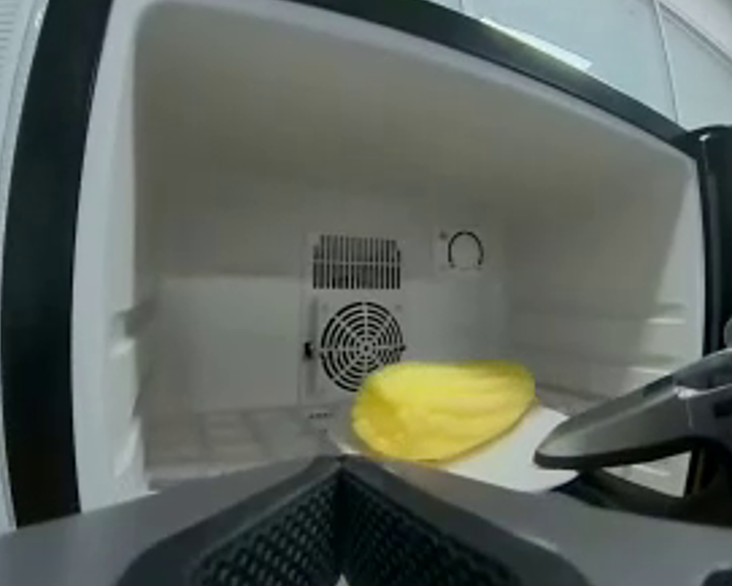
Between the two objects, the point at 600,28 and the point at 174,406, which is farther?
the point at 600,28

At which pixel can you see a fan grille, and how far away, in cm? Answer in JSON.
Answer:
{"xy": [360, 344], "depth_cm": 36.4}

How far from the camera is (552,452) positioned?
0.598 ft

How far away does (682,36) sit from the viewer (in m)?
1.381

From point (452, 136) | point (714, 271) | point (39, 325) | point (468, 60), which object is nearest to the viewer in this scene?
point (39, 325)

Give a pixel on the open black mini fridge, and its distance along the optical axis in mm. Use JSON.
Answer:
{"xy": [49, 252], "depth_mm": 92}

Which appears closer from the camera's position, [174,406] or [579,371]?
[174,406]

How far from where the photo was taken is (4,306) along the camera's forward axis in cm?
8.7

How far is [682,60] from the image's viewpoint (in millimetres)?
1366

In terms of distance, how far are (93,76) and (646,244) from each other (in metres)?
0.365

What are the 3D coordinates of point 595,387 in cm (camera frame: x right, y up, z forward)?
(20.6, -8.7, 34.0)

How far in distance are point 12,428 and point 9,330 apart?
2.7 centimetres

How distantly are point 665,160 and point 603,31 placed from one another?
137.3 cm

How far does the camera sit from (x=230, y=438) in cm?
24.9

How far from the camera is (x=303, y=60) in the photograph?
0.461ft

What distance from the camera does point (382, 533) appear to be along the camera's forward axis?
0.296 feet

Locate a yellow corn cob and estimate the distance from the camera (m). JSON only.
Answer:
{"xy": [447, 409], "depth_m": 0.208}

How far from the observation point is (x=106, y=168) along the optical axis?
0.099 meters

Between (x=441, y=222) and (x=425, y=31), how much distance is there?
268 millimetres

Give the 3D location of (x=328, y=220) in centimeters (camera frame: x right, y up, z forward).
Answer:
(-3.3, 6.3, 34.8)
